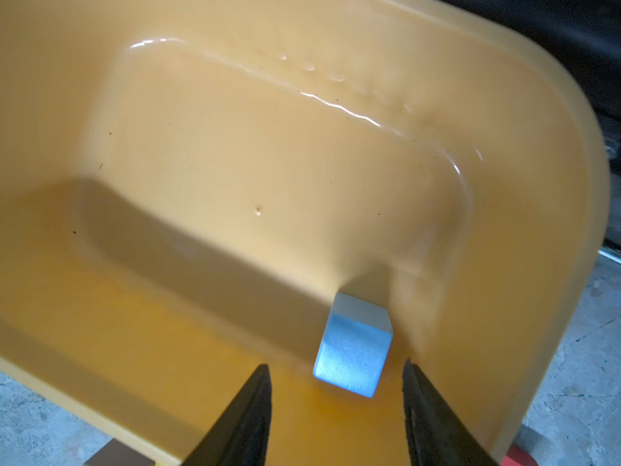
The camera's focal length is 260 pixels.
The gripper's remaining advance to be level with the matte light sky-blue cube block is 2.0 centimeters.
The horizontal and vertical correction to target the glossy yellow plastic tub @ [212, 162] is 6.9 centimeters to the left and 5.3 centimeters up.
For the fingertips to be even with the glossy yellow plastic tub, the arm must advance 8.7 centimeters.
